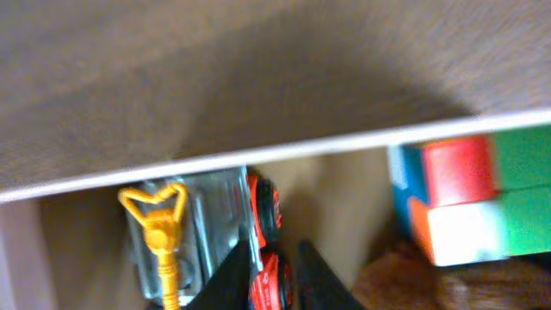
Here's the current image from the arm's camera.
side-to-side offset of the colour cube @ 465,198 from fingertips
[A] 74 millimetres to the right
[B] 74 millimetres to the left
-> A
What about the toy truck @ 198,232, within 20 millimetres of the jaw tips?
[A] Yes
[B] No
-> B
Would the gripper still be short of the colour cube @ 465,198 after advancing 40 millimetres in the direction it points?
[A] No
[B] Yes
-> A
